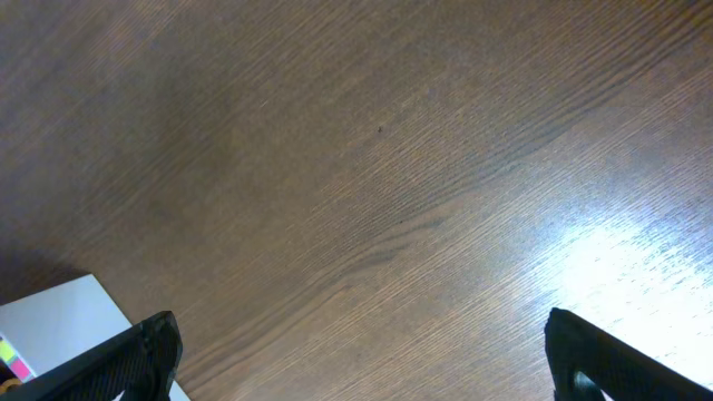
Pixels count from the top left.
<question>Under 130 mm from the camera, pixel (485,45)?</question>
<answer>No.</answer>
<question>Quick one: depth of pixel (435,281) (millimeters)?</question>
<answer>309 mm.</answer>
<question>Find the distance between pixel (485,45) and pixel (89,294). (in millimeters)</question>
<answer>401 mm.</answer>
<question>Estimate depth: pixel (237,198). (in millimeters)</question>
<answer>318 mm.</answer>
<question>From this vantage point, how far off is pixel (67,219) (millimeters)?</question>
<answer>334 mm.</answer>
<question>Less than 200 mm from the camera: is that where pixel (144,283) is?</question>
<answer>No.</answer>
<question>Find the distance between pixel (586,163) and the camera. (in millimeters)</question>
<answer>290 mm.</answer>
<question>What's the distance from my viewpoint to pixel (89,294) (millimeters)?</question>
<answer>319 mm.</answer>
